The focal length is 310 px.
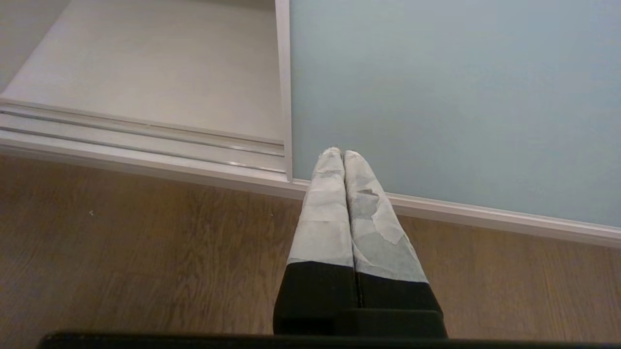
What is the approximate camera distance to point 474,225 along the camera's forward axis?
772mm

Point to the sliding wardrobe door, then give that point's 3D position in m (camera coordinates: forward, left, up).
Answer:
(451, 97), at (0.390, -0.176, 0.099)

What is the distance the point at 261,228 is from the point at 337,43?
0.51 meters

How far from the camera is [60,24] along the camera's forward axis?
2.825 ft

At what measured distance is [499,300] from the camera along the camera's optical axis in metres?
0.70

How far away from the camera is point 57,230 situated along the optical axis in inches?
27.82

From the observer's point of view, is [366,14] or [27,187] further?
[27,187]

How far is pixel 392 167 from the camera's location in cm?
58.2

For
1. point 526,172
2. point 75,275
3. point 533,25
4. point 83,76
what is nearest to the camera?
point 533,25

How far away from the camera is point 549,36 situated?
0.30 m

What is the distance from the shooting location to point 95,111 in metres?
0.76

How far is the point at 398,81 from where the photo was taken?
0.38 m

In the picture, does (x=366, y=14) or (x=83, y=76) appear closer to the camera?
(x=366, y=14)

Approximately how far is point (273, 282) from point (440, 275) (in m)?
0.39

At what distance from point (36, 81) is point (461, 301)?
1165 mm

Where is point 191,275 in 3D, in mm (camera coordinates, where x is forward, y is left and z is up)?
(689, 269, -223)

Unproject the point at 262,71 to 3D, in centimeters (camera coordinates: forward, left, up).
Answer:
(83.6, 13.5, 28.1)

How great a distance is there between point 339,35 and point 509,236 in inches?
27.97
